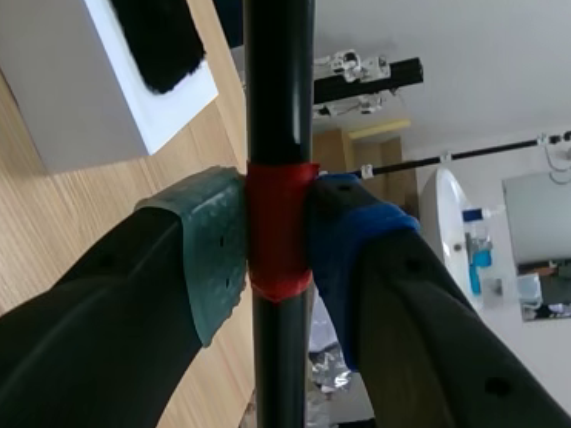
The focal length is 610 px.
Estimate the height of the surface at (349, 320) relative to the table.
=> roughly 25.5 cm
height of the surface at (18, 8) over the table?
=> roughly 3.3 cm
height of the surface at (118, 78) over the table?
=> roughly 7.6 cm
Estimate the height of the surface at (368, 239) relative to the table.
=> roughly 26.1 cm
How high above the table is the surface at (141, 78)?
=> roughly 7.8 cm
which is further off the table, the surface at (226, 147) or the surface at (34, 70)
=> the surface at (34, 70)
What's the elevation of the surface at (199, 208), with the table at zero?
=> roughly 23.5 cm
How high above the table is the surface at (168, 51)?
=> roughly 8.4 cm
